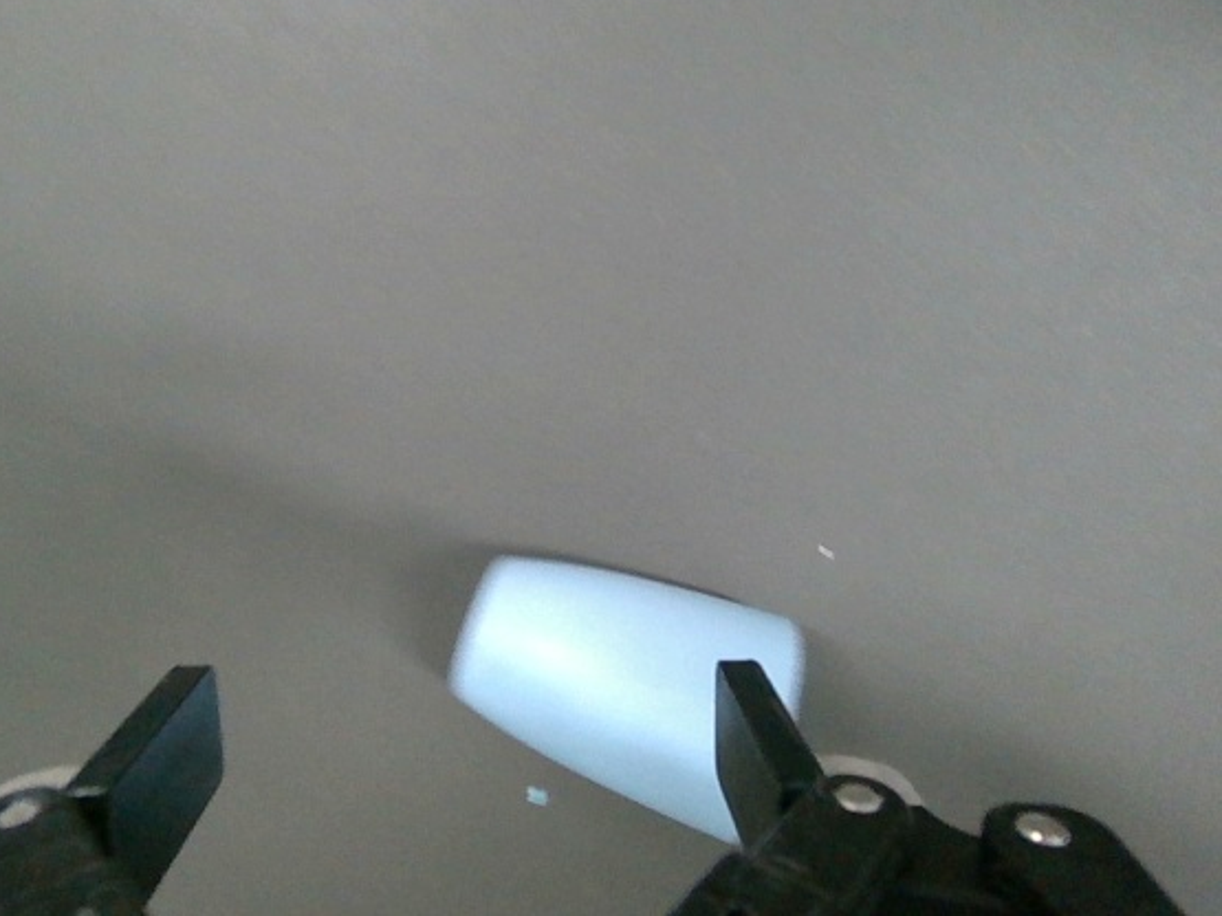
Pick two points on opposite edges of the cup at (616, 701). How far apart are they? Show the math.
Physical span ≈ 7.5 cm
Opposite edges: (586, 776), (664, 582)
Span in pixels = √((664 - 586)² + (776 - 582)²) = 209 px
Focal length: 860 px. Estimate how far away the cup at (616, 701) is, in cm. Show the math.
Distance = focal length × physical span / span in pixels = 860 × 7.5 / 209 = 30.9 cm
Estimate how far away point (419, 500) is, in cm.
33.3
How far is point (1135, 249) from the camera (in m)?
0.30
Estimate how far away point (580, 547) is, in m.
0.33
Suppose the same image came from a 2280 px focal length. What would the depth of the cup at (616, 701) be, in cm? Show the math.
Distance = focal length × physical span / span in pixels = 2280 × 7.5 / 209 = 81.8 cm
